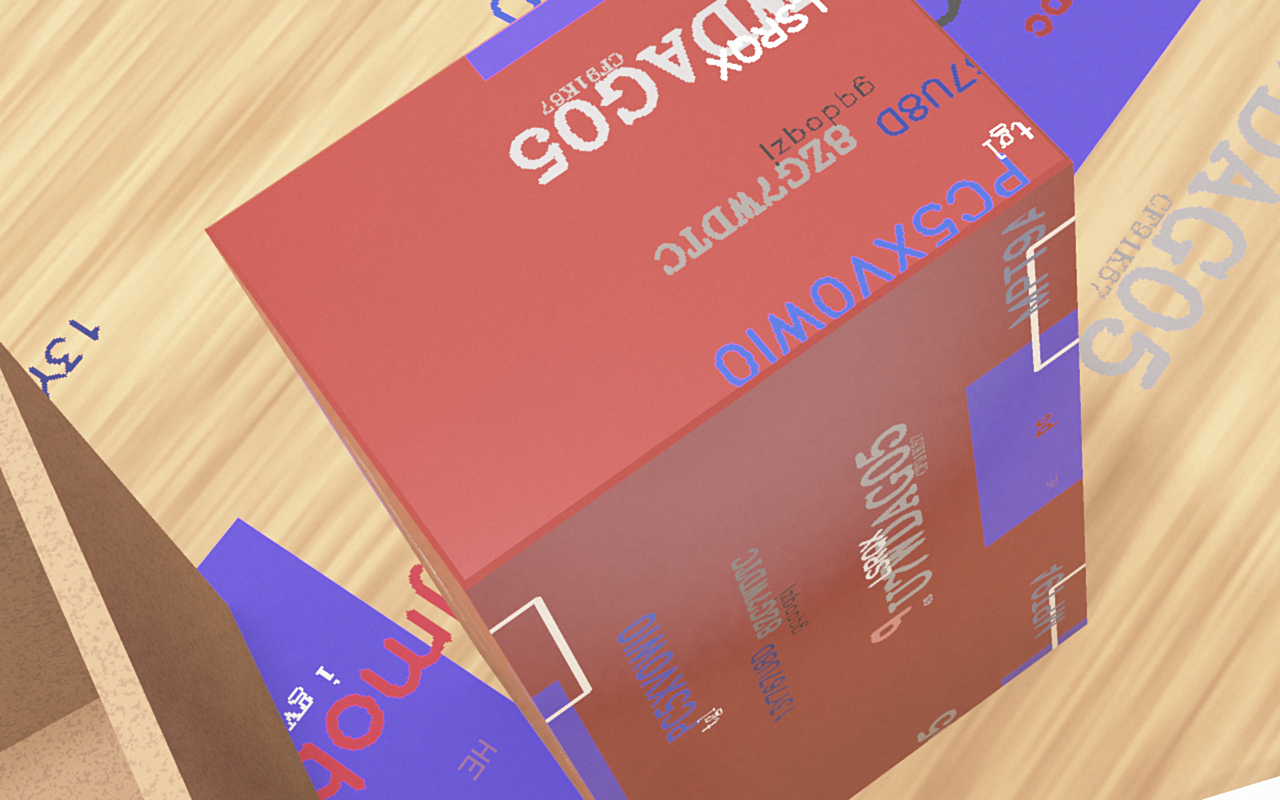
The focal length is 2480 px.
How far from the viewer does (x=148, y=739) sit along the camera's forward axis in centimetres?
33.7

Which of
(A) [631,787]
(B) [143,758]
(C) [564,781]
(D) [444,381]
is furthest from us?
(C) [564,781]

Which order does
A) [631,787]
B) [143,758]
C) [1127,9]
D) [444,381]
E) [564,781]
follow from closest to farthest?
[444,381]
[143,758]
[631,787]
[564,781]
[1127,9]

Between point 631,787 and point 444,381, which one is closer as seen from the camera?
point 444,381

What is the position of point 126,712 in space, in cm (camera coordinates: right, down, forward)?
(-7.0, 4.3, 33.9)

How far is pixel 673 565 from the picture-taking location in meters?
0.324

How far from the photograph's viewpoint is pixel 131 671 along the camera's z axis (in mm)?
342

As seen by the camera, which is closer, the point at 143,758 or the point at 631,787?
the point at 143,758

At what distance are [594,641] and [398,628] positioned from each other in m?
0.149

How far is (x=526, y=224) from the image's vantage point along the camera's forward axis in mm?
315

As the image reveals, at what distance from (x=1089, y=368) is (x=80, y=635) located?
0.684ft

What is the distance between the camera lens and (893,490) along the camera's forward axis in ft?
1.145

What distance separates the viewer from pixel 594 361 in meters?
0.305

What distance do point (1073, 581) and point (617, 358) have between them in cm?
14.7

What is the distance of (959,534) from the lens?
37.7 centimetres

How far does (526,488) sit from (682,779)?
100 mm

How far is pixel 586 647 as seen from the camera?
32.7 centimetres

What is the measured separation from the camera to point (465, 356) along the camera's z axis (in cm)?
30.8

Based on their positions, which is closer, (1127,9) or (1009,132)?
(1009,132)

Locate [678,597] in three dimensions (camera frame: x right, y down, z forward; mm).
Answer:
(5, 26, 332)

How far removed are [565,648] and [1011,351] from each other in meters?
0.073

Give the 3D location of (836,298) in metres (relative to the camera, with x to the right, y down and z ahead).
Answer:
(0.024, -0.012, 0.303)

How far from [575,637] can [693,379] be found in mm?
42
